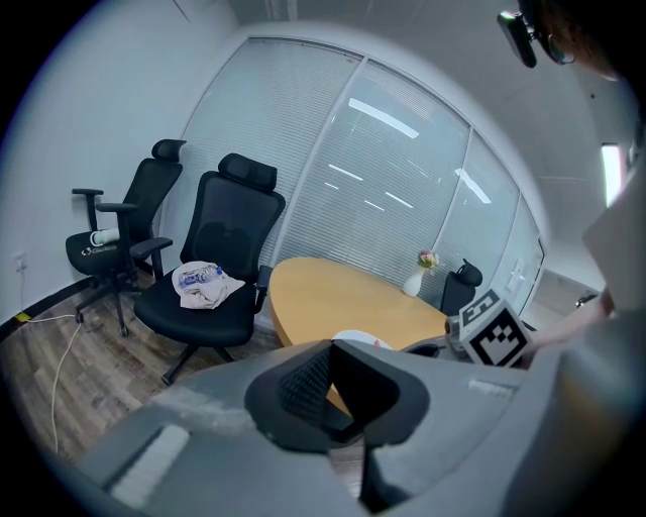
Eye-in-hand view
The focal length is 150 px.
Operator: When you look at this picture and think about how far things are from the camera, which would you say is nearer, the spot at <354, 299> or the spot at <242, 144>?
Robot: The spot at <354, 299>.
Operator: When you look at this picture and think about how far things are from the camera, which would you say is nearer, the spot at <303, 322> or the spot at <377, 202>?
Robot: The spot at <303, 322>.
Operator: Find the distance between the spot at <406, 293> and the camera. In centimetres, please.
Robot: 85.4 cm.
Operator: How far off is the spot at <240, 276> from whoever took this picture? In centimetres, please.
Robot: 80.8 cm.
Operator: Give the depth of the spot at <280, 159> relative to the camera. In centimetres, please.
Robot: 82.2 cm.
